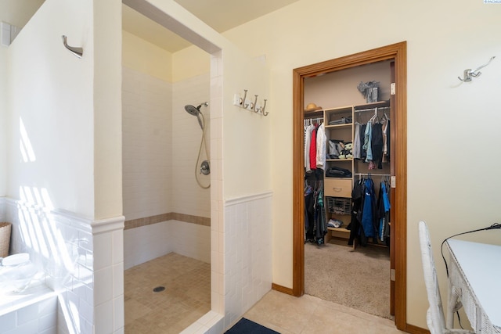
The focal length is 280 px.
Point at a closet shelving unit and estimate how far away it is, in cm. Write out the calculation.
Position in the image: (355, 167)
Opposite edges: (336, 237), (353, 105)
Size in pixels = sqrt((353 - 336)^2 + (237 - 105)^2) = 133 px
Actual size ≈ 179.4 cm
Depth = focal length * actual size / size in pixels = 280 * 179.4 / 133 = 377.7 cm
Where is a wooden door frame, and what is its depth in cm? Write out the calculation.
Position in the image: (400, 163)
Opposite edges: (355, 53), (398, 328)
Size in pixels = sqrt((398 - 355)^2 + (328 - 53)^2) = 278 px
Actual size ≈ 202.3 cm
Depth = focal length * actual size / size in pixels = 280 * 202.3 / 278 = 203.8 cm
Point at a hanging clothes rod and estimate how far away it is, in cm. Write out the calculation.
Position in the image: (372, 109)
Opposite edges: (355, 110), (389, 107)
Size in pixels = sqrt((389 - 355)^2 + (110 - 107)^2) = 34 px
Actual size ≈ 45.2 cm
Depth = focal length * actual size / size in pixels = 280 * 45.2 / 34 = 372.2 cm
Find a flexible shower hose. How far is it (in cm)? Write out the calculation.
Position in the image: (199, 155)
Opposite edges: (200, 187), (203, 114)
Size in pixels = sqrt((203 - 200)^2 + (187 - 114)^2) = 73 px
Actual size ≈ 78.5 cm
Depth = focal length * actual size / size in pixels = 280 * 78.5 / 73 = 301.1 cm
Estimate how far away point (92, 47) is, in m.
1.393
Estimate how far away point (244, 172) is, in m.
2.175
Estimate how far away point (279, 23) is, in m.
2.451
